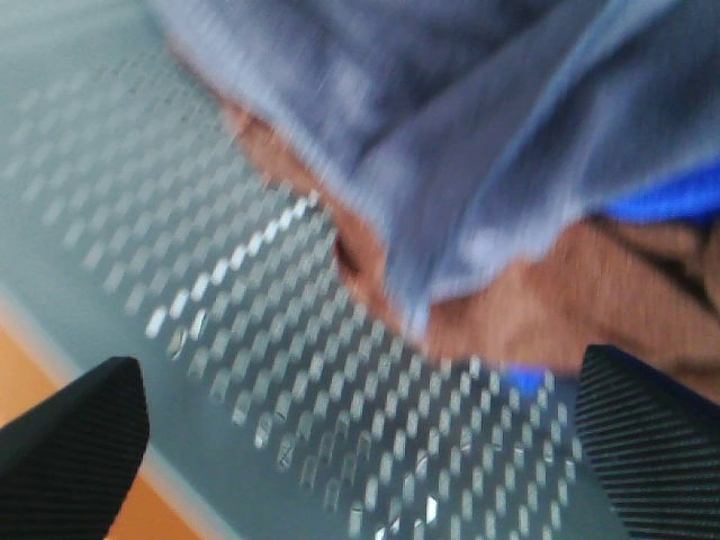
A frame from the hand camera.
Operator: Where in the image do you see the perforated grey basket, and how far from the camera (in cm)? Answer in JSON.
Robot: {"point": [281, 371], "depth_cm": 22.2}
Operator: Say the depth of the towel located at x=450, y=135. In cm, please. Answer in JSON.
Robot: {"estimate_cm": 15.9}
Operator: From the camera, how far is the surface at x=267, y=416 in cm? Answer in JSON.
Robot: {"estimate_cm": 20.9}
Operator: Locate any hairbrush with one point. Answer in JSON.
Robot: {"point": null}
